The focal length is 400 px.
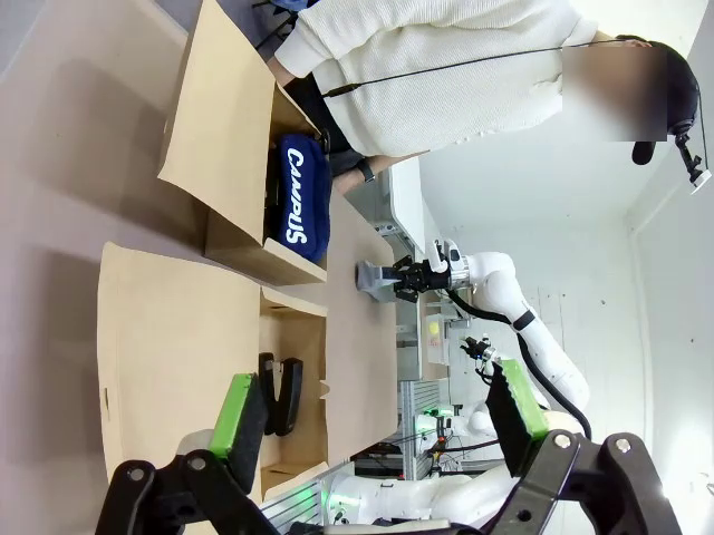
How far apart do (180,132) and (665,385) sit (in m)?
3.643

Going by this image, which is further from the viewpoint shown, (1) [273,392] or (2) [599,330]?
(2) [599,330]

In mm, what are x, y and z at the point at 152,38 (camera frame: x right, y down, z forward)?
(-246, -282, 384)

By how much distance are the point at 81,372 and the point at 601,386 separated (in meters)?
3.719

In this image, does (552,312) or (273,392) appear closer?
(273,392)

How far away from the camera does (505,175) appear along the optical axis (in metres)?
3.123

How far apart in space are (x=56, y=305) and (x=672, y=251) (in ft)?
11.980

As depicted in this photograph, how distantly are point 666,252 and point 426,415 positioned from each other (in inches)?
97.86

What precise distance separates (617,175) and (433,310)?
2.128 metres

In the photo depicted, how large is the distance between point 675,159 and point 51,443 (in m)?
3.709

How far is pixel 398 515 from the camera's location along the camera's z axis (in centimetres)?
92.5

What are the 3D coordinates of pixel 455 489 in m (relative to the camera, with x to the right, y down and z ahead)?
(0.243, 0.534, 0.879)

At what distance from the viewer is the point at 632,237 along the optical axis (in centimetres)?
328.5

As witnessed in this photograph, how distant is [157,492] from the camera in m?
0.086

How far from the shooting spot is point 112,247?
0.258 metres

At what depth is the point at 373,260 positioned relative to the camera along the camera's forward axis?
1.111 m

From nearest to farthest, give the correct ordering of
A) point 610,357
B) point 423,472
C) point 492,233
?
1. point 423,472
2. point 610,357
3. point 492,233

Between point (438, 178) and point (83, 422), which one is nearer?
point (83, 422)

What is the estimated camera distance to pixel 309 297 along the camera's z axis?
28.94 inches

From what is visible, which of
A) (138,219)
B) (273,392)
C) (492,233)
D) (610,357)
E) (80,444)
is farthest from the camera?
(492,233)

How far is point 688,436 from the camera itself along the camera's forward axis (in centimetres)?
205.7

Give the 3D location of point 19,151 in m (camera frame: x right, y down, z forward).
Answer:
(-0.281, -0.102, 0.241)

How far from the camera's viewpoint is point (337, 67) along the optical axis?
76.6 cm
